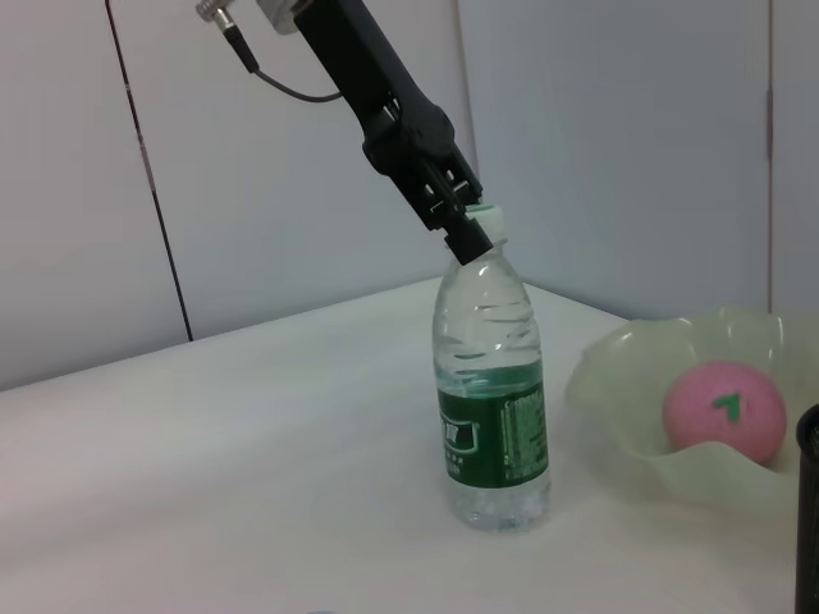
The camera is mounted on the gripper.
Estimate the bottle's real width, not how big it looks in the image. (in inches) Reply in plain English. Close to 2.2 inches.
What is the longest dimension of the bottle in inches? Reply in plain English. 7.0 inches or so.
What depth would a depth sensor at the camera report for the bottle in inches? Reply in plain English. I'd say 15.7 inches.
